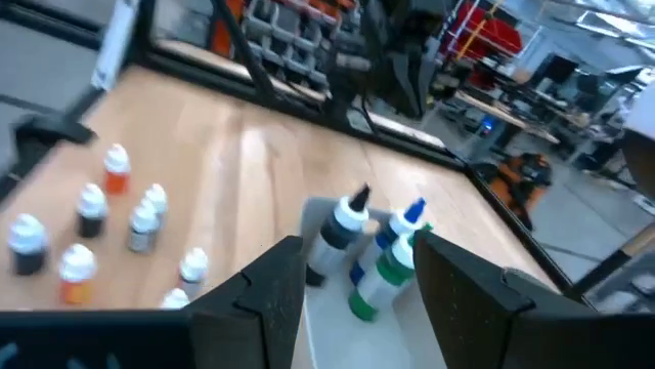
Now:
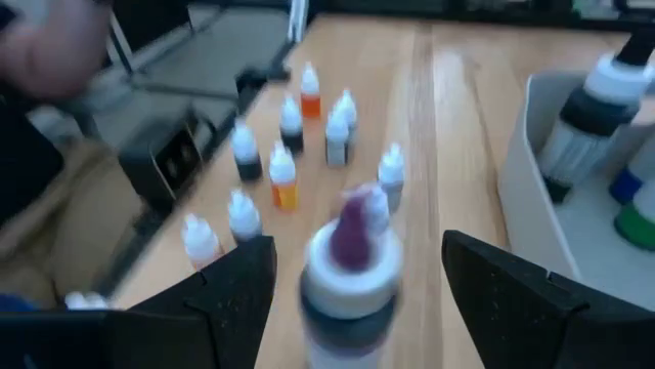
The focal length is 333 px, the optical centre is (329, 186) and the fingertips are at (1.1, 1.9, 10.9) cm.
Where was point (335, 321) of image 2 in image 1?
out of view
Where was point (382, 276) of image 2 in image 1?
out of view
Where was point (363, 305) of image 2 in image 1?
out of view
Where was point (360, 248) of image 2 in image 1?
out of view
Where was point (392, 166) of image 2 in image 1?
[196, 266]
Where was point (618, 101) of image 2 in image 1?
[350, 228]
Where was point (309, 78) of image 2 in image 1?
[117, 154]
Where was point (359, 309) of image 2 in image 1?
out of view
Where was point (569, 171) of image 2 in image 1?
[324, 267]
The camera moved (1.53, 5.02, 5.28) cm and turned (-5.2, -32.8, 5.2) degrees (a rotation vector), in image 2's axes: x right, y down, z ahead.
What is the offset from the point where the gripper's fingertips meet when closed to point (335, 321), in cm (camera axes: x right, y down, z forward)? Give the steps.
In image 1: out of view, so can't triangulate
Estimated depth ≈ 9.6 cm
Right of the camera = (x − centre x) × depth / focal length = (335 − 329) × 9.6 / 333 = 0.2 cm
Down from the camera = (y − centre y) × depth / focal length = (321 − 186) × 9.6 / 333 = 3.9 cm
Offset = (right, down, depth) − fingertips = (0.2, 3.9, 9.6) − (1.1, 1.9, 10.9) = (-0.9, 2.0, -1.3) cm
Between the fingers? maybe
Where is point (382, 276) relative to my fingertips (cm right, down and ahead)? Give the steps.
In image 1: out of view, so can't triangulate
Estimated depth ≈ 9.1 cm
Right of the camera = (x − centre x) × depth / focal length = (382 − 329) × 9.1 / 333 = 1.4 cm
Down from the camera = (y − centre y) × depth / focal length = (276 − 186) × 9.1 / 333 = 2.5 cm
Offset = (right, down, depth) − fingertips = (1.4, 2.5, 9.1) − (1.1, 1.9, 10.9) = (0.3, 0.6, -1.8) cm
Between the fingers? yes
